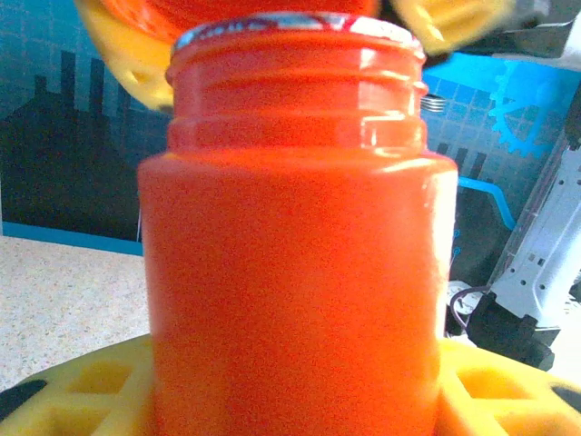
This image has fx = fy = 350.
Depth-wise, which is further back, pixel column 112, row 422 or pixel column 19, row 93? Pixel column 19, row 93.
Please identify which of pixel column 477, row 46 and the orange bottle located at column 300, row 272 is nearest the camera. The orange bottle located at column 300, row 272.
how far away is pixel column 16, row 169 from the camera in this shot 23.4 in.
Can you tell me which is farther away, pixel column 142, row 346 or pixel column 61, row 165? Pixel column 61, row 165.
I need the actual distance from the orange bottle located at column 300, row 272 to pixel column 16, row 169, not the on-screen one. 28.4 in.
Distance of pixel column 343, row 149 relative to pixel column 61, row 165? 27.0 in.
Give me the depth of pixel column 343, row 149. 2.0 in.
